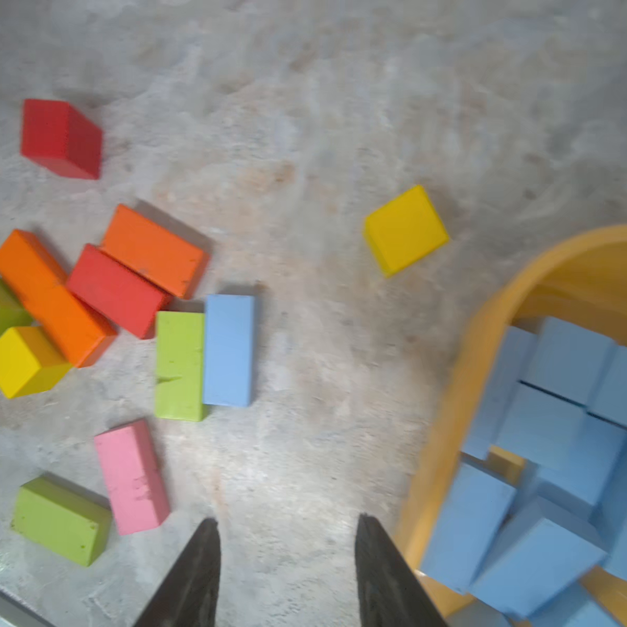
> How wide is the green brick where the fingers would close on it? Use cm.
roughly 2.9 cm
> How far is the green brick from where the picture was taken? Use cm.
roughly 20.9 cm
